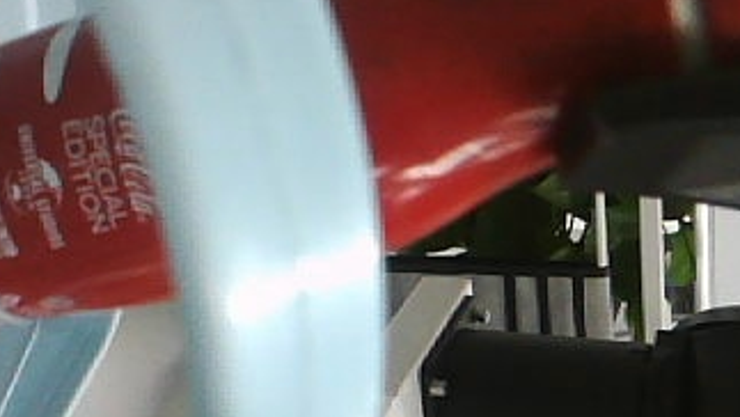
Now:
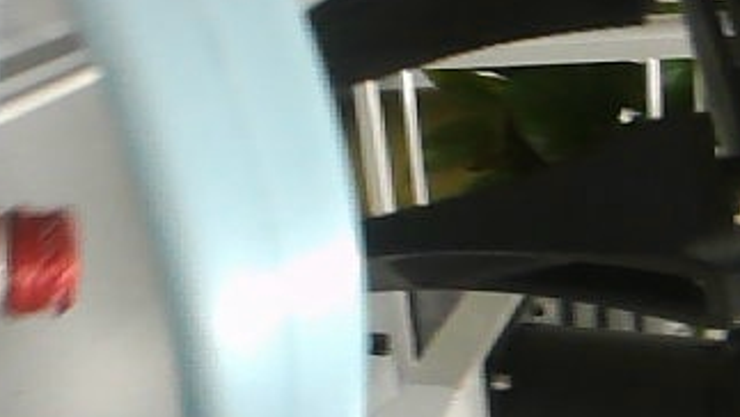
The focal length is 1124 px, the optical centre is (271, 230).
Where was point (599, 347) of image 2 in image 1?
[533, 352]
